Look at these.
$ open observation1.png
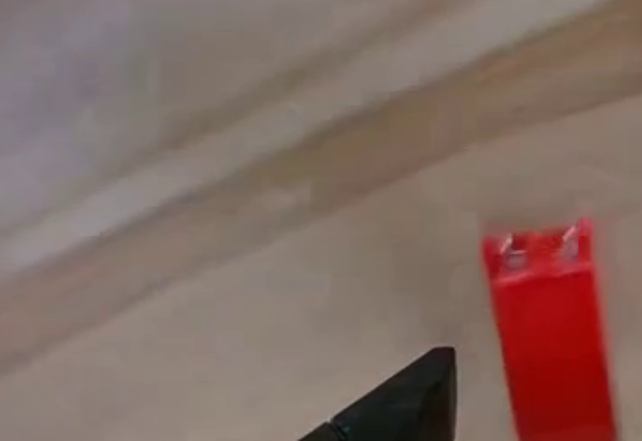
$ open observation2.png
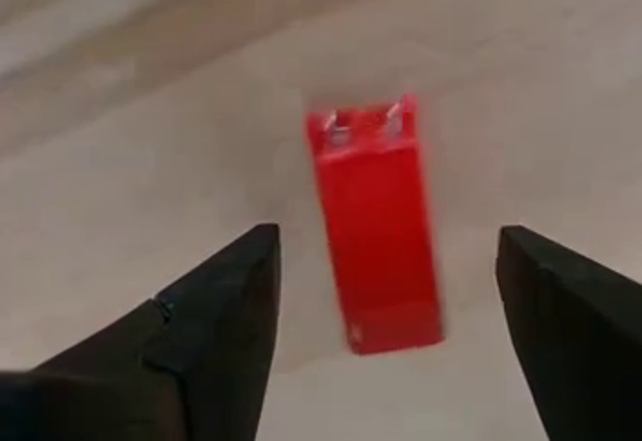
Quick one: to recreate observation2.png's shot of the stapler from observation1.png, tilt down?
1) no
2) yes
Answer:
2)
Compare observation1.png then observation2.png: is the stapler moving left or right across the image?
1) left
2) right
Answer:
1)
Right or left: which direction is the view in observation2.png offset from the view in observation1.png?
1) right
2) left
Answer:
1)
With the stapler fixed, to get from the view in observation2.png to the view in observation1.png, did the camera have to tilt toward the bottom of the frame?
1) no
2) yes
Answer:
1)
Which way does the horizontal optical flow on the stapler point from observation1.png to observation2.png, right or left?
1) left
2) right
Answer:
1)
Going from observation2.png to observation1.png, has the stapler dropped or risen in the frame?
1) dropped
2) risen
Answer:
1)
